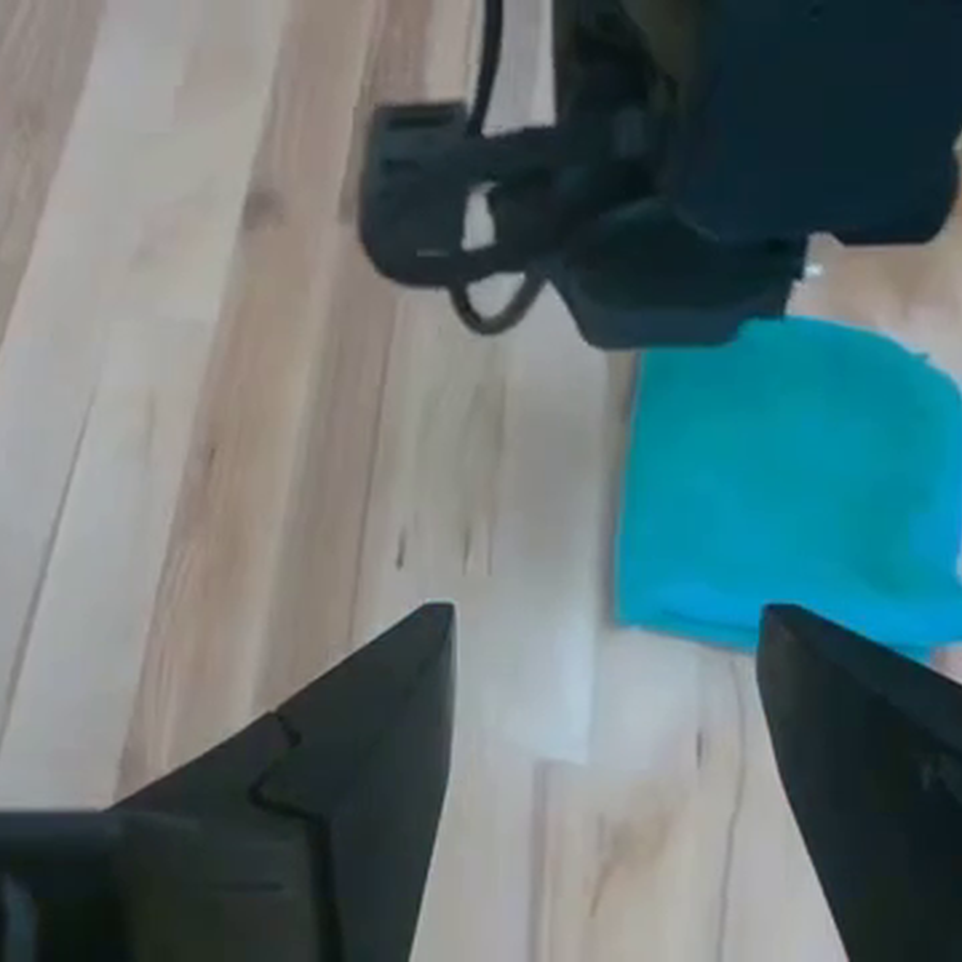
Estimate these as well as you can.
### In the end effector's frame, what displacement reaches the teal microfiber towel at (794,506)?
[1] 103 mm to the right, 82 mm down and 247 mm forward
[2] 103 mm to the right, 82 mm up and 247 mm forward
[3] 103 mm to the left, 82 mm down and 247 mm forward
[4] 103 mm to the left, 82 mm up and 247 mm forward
1

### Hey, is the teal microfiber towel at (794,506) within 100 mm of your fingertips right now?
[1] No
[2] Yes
1

